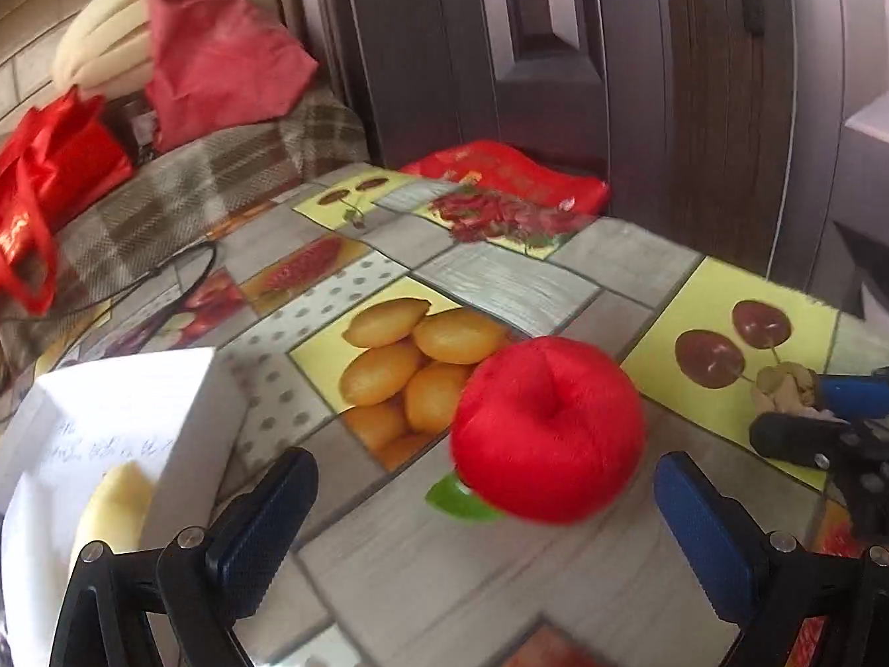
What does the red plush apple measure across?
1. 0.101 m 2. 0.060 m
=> 2
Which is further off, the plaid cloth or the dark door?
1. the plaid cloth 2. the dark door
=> 1
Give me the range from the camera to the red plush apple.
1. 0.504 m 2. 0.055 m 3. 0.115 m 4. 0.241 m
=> 3
